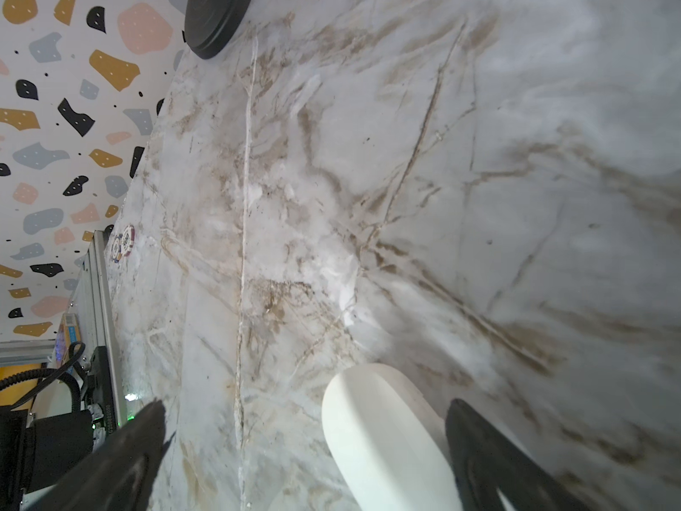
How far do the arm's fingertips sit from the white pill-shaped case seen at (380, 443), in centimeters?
3.1
